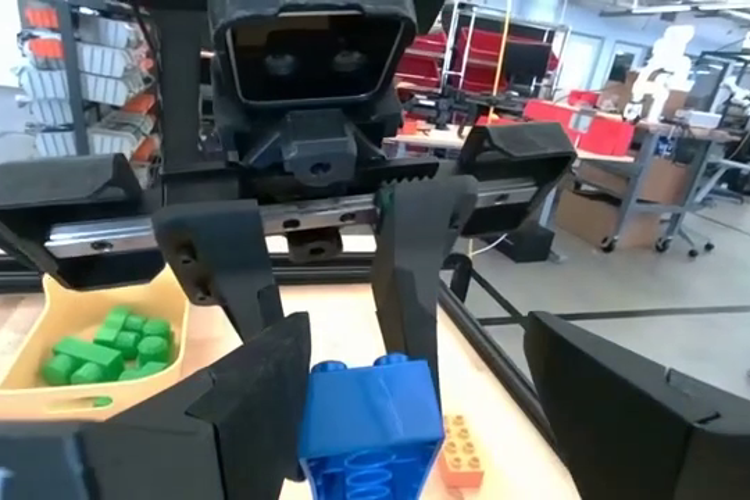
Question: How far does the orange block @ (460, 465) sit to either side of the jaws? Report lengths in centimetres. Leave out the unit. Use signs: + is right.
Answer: 6.1

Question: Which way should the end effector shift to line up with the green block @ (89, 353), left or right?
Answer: left

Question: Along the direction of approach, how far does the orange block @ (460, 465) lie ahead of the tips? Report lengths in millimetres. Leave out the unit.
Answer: 191

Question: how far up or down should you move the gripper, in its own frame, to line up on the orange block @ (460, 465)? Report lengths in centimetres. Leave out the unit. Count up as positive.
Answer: -24.2

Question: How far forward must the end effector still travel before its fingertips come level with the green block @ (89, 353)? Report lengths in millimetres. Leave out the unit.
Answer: 257

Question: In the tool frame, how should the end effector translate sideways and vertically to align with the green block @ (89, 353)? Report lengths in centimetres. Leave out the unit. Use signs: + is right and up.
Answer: -27.4, -17.7

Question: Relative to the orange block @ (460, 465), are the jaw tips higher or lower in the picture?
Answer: higher

